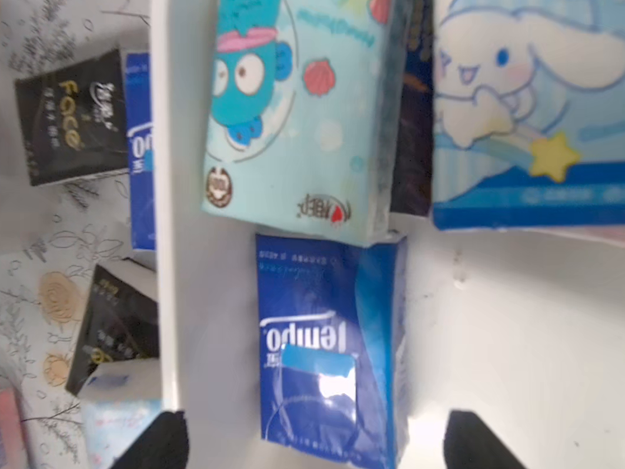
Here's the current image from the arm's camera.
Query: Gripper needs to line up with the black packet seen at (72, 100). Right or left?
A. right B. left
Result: B
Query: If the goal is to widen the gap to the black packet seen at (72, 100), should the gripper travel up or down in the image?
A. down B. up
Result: A
